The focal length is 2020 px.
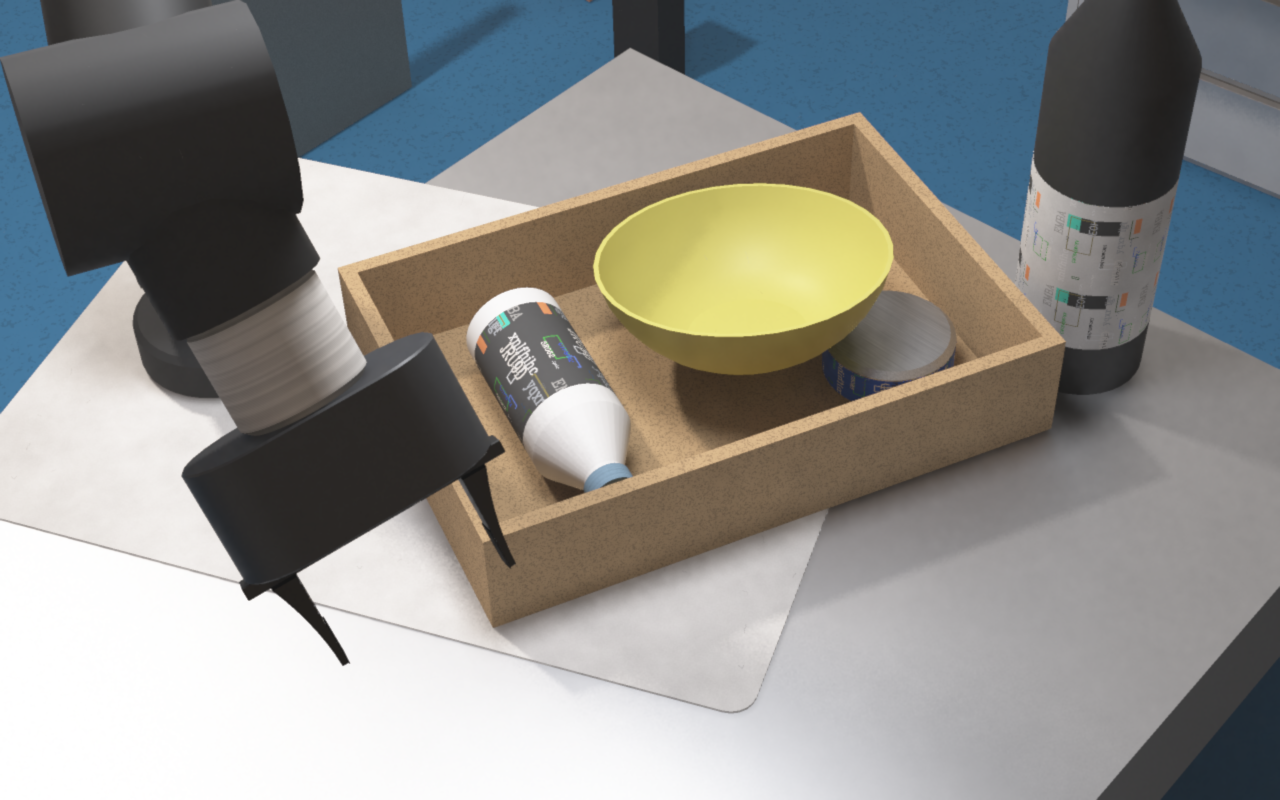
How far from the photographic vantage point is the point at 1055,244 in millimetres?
1230

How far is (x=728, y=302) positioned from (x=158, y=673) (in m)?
0.44

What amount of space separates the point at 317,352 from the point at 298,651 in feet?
1.46

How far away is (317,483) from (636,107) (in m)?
0.82

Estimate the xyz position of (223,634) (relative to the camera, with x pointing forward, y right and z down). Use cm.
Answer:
(117.7, -24.3, 13.7)

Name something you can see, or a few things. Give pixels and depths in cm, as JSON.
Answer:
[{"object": "bottle", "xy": [551, 389], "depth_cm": 121.9}, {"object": "bowl", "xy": [744, 275], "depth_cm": 134.6}]

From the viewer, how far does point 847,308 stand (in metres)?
1.21

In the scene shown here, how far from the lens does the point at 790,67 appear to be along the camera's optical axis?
2.95m

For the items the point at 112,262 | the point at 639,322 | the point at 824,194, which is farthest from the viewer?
the point at 824,194

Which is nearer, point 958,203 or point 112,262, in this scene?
point 112,262

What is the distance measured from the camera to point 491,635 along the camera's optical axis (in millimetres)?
1169

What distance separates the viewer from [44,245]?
2698 millimetres

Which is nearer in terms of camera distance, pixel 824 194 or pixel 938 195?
pixel 824 194

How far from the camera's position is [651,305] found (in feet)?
4.32

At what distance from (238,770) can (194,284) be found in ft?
1.46

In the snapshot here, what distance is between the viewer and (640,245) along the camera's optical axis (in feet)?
4.36

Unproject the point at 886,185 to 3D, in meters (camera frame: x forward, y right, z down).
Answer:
(1.370, 0.168, -0.146)

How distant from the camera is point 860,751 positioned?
1107 mm
